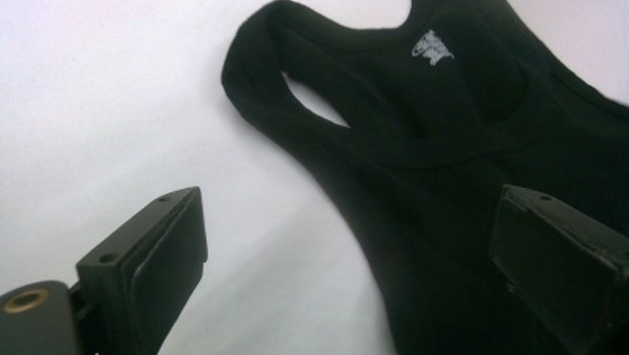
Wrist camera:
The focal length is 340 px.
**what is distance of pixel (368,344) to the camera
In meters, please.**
0.135 m

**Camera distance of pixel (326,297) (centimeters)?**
14.2 cm

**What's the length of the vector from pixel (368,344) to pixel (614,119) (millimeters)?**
204 mm

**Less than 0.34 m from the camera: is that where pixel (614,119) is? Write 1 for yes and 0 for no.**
1

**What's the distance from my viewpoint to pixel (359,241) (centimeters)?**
14.7 cm

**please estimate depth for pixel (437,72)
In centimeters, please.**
19.9 cm

